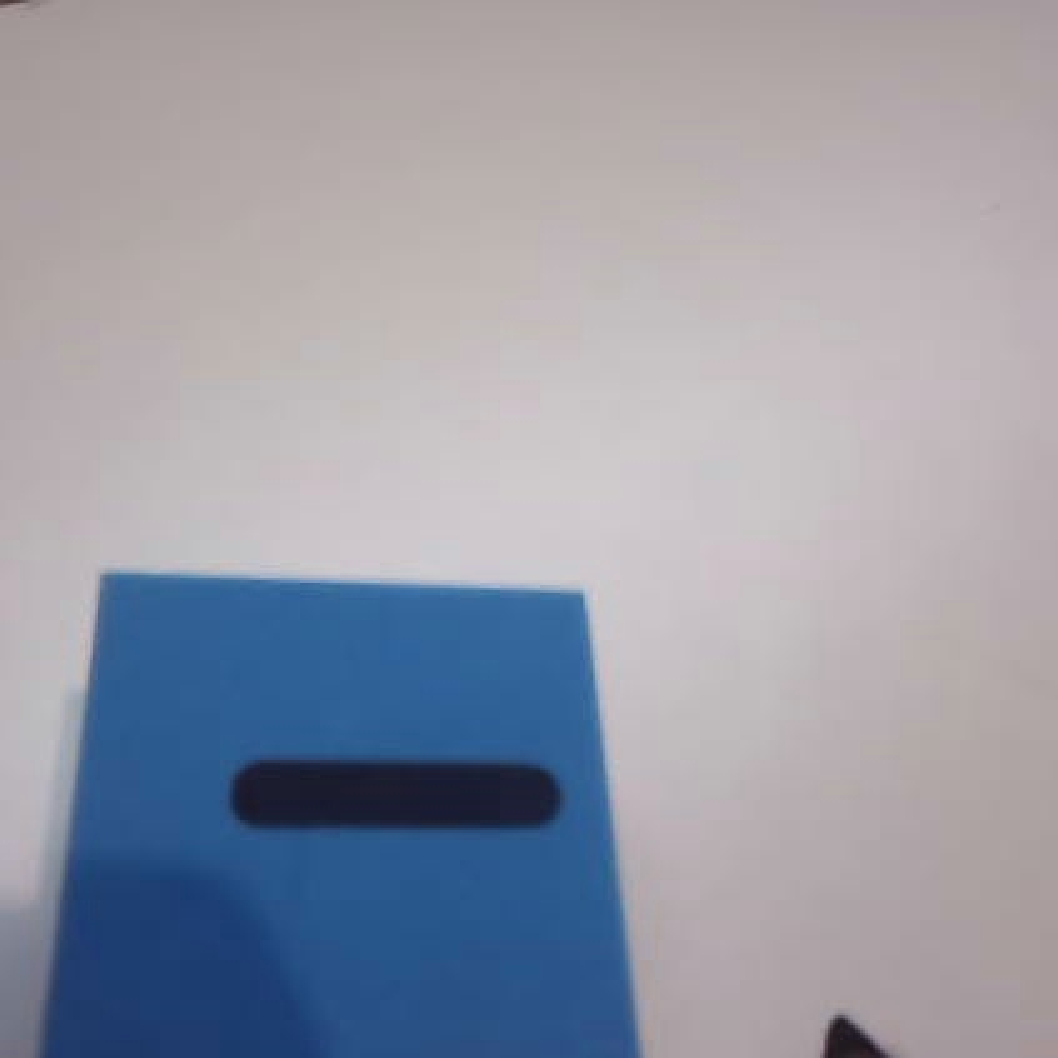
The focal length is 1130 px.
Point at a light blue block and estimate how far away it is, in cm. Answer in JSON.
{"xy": [336, 849], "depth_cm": 10.4}
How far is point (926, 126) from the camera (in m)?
0.255
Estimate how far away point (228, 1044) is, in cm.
9.5
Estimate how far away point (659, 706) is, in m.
0.174
